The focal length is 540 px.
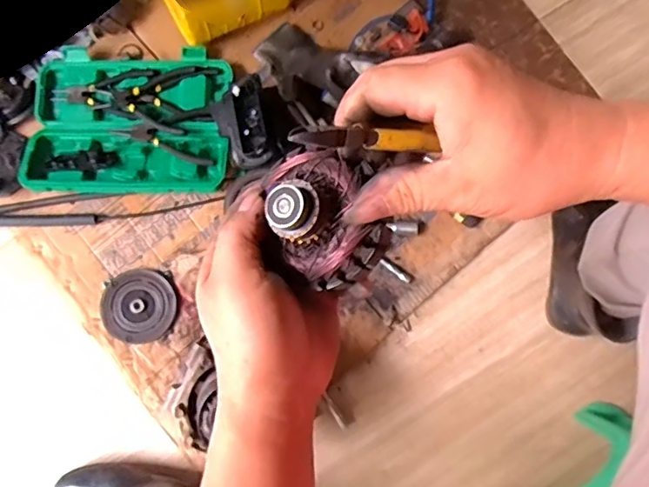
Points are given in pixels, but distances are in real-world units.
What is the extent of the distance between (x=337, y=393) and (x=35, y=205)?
0.537 m

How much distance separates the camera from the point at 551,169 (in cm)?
23.6

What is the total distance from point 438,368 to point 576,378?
0.192 m

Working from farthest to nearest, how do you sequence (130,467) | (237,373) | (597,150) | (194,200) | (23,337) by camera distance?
(23,337)
(194,200)
(130,467)
(237,373)
(597,150)

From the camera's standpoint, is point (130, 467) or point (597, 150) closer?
point (597, 150)

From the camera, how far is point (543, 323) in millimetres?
778

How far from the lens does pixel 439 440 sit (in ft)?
2.467

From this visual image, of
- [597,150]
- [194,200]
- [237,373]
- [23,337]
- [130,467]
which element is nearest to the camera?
[597,150]

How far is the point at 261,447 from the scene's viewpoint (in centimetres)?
26.1

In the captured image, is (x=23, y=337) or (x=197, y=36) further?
(x=23, y=337)

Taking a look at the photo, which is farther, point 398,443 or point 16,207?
point 16,207

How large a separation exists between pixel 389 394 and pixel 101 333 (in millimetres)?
424

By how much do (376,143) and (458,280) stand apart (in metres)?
0.573

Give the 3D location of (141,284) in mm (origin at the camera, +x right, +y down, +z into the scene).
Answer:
(-268, 60, 790)

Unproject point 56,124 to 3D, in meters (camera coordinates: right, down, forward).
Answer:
(-0.415, -0.184, 0.836)

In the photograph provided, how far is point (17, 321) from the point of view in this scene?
1901 mm

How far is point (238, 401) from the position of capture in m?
0.265

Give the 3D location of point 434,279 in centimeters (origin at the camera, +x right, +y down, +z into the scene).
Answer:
(15.8, 5.2, 77.7)

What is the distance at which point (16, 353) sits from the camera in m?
1.847

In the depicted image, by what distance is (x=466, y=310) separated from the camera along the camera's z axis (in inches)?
30.51

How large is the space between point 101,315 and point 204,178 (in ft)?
0.817

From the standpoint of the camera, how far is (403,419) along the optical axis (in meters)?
0.757

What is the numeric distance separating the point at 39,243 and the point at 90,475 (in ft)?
1.127
